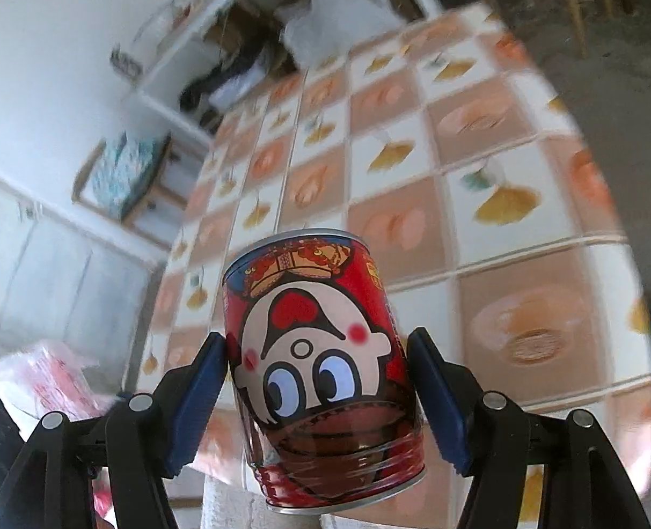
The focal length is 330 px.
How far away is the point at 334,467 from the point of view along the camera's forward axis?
0.075 meters

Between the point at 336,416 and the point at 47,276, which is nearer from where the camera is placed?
the point at 336,416

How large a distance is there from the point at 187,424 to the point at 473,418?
73 millimetres

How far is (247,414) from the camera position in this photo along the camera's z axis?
0.091m

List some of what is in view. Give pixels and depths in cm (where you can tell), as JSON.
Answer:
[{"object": "tiled-pattern table", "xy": [480, 169], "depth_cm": 24.0}, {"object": "can", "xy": [319, 330], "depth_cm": 9.2}, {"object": "bag", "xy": [51, 373]}]

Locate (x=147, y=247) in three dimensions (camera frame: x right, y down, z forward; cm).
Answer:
(-100.0, -9.0, 167.5)

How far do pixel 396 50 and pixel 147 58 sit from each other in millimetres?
1226

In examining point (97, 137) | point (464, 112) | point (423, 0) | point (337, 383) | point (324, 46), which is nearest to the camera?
point (337, 383)

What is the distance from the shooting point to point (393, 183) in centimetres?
29.5

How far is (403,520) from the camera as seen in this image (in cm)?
16.2

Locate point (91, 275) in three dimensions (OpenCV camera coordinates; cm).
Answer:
(-130.1, 7.2, 151.1)

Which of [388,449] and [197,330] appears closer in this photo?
[388,449]

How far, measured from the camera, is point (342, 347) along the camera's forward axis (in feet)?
0.295

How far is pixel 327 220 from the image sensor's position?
332 mm

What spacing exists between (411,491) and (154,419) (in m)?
0.175

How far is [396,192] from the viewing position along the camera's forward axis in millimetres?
288

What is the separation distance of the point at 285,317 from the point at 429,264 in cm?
16.8

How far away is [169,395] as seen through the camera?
79 mm
